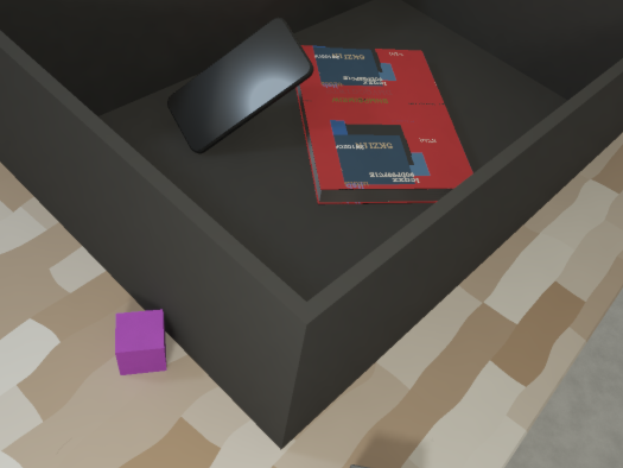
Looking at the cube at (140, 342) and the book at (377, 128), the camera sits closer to the cube.
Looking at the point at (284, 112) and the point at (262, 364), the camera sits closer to the point at (262, 364).
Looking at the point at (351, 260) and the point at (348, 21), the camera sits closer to the point at (351, 260).
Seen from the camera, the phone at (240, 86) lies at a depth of 634 mm.
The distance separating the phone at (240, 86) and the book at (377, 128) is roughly 154 mm.
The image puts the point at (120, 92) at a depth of 670 mm.
